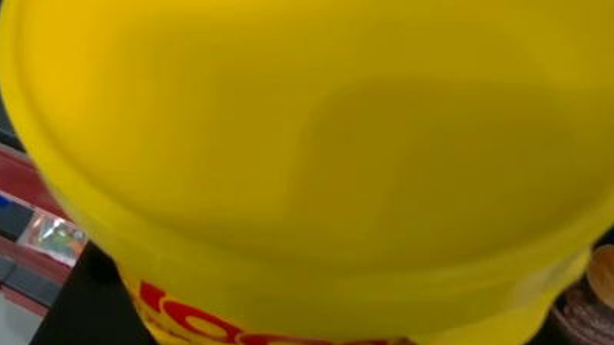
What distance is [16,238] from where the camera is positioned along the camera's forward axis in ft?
2.340

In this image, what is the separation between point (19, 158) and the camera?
0.312m

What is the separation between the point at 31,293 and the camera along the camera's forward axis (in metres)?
1.085

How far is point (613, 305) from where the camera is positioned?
21.3 cm

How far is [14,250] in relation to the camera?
721 mm
